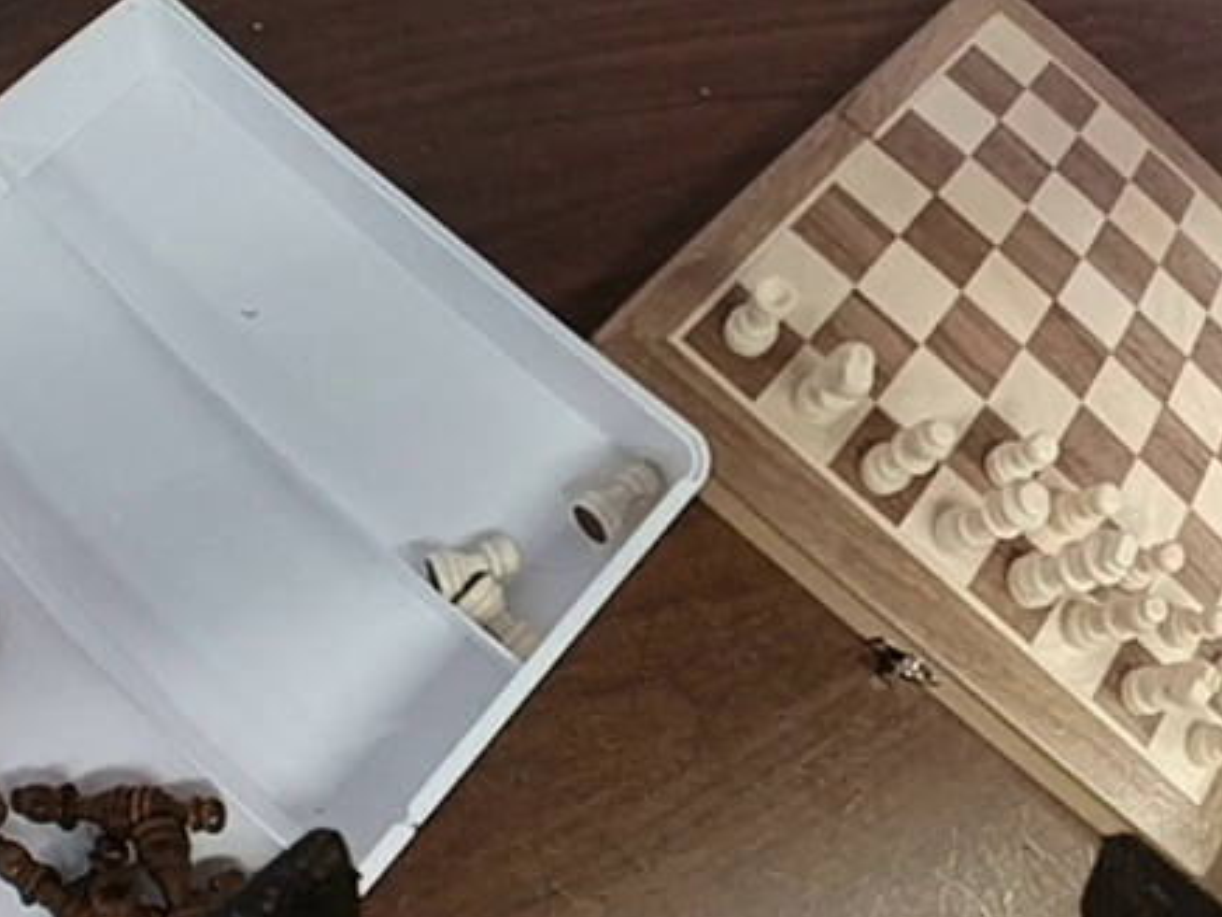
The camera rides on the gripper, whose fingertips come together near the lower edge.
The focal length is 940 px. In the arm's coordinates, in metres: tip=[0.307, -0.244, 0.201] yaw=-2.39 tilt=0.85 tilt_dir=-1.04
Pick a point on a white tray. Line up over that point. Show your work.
White tray: at (158, 385)
Where the gripper would land: (564, 822)
Error right in the picture ≈ -0.144 m
Error up in the picture ≈ 0.122 m
Picture right, in the arm's axes = (cos(yaw), sin(yaw)) = (cos(-2.39), sin(-2.39)) = (-0.731, -0.683)
Picture up, in the arm's axes = (-sin(yaw), cos(yaw)) = (0.683, -0.731)
Move = error right × picture right + error up × picture up = -0.144 × (-0.731, -0.683) + 0.122 × (0.683, -0.731) = (0.189, 0.009) m
New position = tip + move = (0.307, -0.244) + (0.189, 0.009) = (0.496, -0.235) m
Length of the move = √(0.189² + 0.009²) = 0.189 m
Lined up already (within 0.02 m)? 0.189 ≥ 0.02, so no
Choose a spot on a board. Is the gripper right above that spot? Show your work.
Board: at (990, 217)
Where the gripper would land: (564, 822)
Error right in the picture ≈ 0.147 m
Error up in the picture ≈ 0.219 m
Picture right, in the arm's axes = (cos(yaw), sin(yaw)) = (cos(-2.39), sin(-2.39)) = (-0.731, -0.683)
Picture up, in the arm's axes = (-sin(yaw), cos(yaw)) = (0.683, -0.731)
Move = error right × picture right + error up × picture up = 0.147 × (-0.731, -0.683) + 0.219 × (0.683, -0.731) = (0.042, -0.260) m
New position = tip + move = (0.307, -0.244) + (0.042, -0.260) = (0.349, -0.504) m
Length of the move = √(0.042² + (-0.260)²) = 0.263 m
Lined up (within 0.02 m)? 0.263 ≥ 0.02, so no
